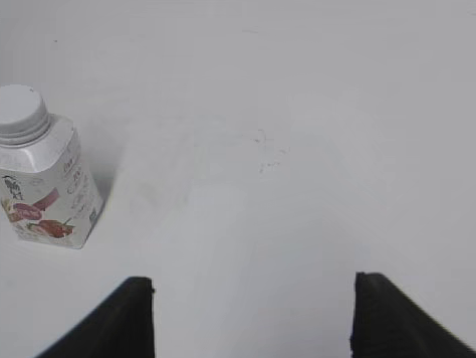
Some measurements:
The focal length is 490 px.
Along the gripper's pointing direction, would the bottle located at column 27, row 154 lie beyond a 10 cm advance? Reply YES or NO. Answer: YES
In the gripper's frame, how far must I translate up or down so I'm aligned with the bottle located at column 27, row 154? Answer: 2.3 cm down
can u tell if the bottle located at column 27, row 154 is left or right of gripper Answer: Left
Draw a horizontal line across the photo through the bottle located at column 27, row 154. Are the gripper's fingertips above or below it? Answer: Below
